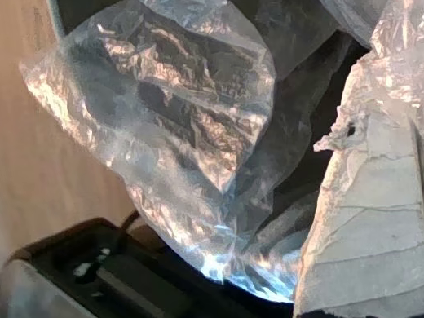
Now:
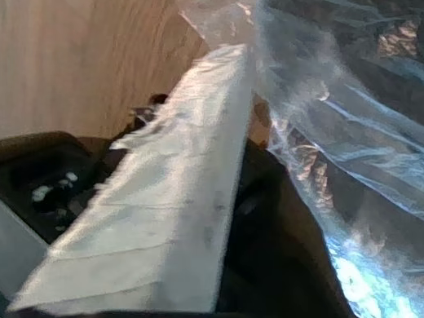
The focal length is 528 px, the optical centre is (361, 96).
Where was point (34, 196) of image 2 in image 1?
[76, 272]
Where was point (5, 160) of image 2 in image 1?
[47, 246]
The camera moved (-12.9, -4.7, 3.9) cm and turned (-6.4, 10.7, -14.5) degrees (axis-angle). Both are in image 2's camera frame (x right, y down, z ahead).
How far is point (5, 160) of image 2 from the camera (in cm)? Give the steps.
Match in image 1: (47, 246)
Lens distortion: small
With the camera's turn undone = (47, 246) rotated by (6.4, -10.7, 14.5) degrees = (-122, 95)
Disparity in x = -122 - 5 = -127 px
Pixels from centre = -122 - 361 = -483 px
Depth = (focal length × move right - pixels from centre × move ahead) / disparity = (528 × (-12.9) - (-483) × 3.9) / (-127) = (-6811.2 - (-1883.7)) / (-127) = -4927.5 / (-127) = 38.8 cm
